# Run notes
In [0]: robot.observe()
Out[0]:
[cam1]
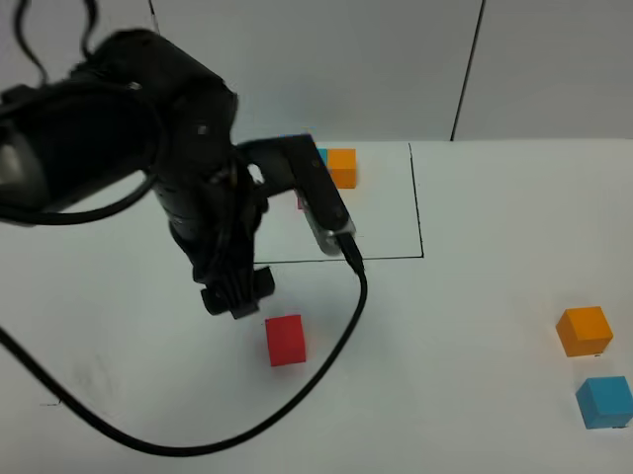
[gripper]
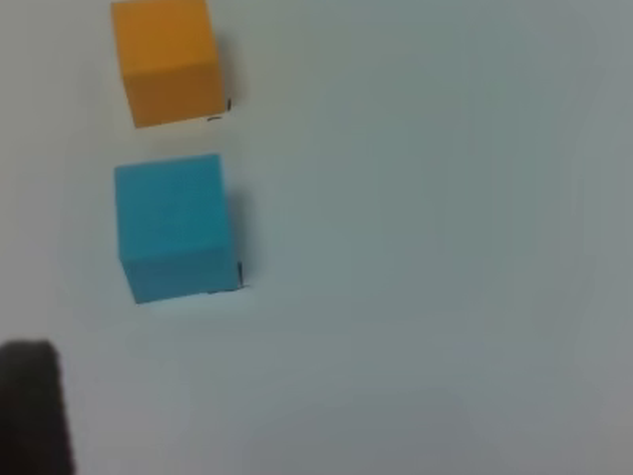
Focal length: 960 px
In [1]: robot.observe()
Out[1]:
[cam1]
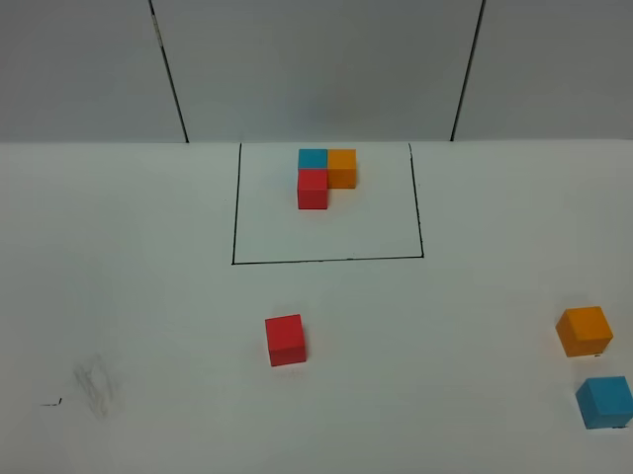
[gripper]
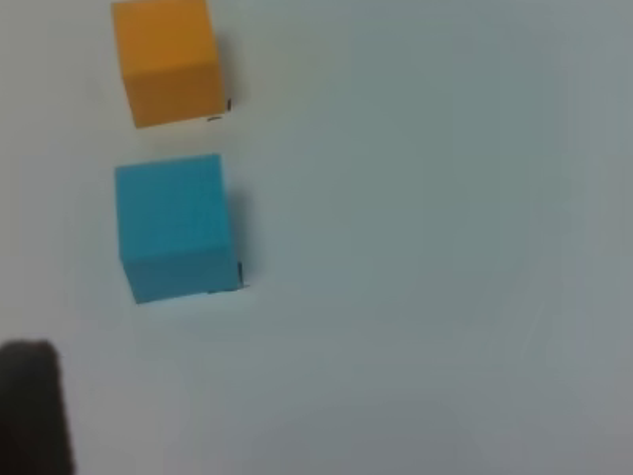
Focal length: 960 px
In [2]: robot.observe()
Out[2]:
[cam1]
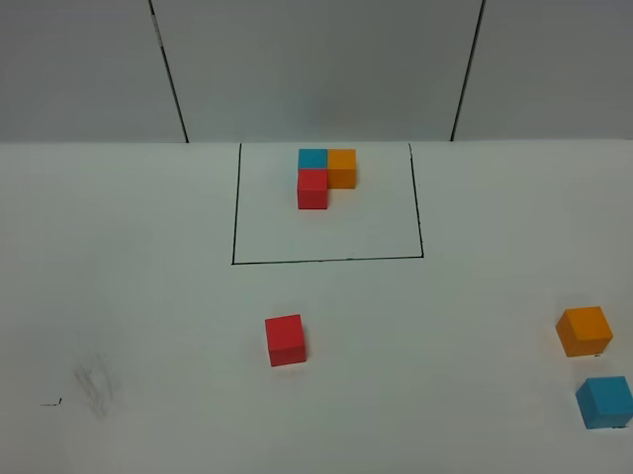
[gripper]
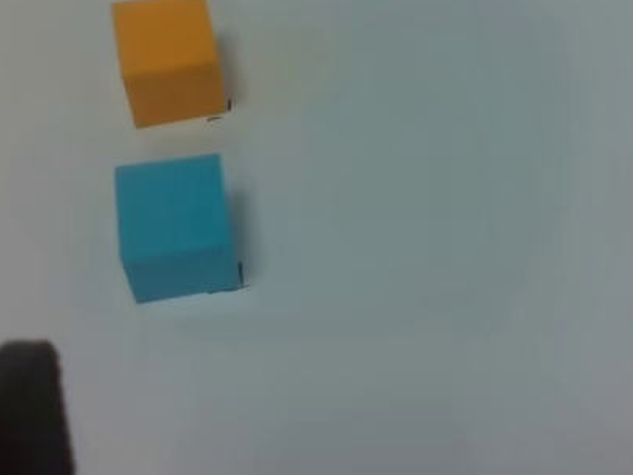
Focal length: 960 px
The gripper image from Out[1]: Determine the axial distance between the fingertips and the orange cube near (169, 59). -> Close to 285 millimeters.
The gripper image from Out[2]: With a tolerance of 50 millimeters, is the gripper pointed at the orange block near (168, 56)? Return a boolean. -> False
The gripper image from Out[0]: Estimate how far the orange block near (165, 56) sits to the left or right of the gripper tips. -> Something like 73 millimeters to the left.
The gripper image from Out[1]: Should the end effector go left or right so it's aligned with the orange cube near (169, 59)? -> Left for the orange cube near (169, 59).
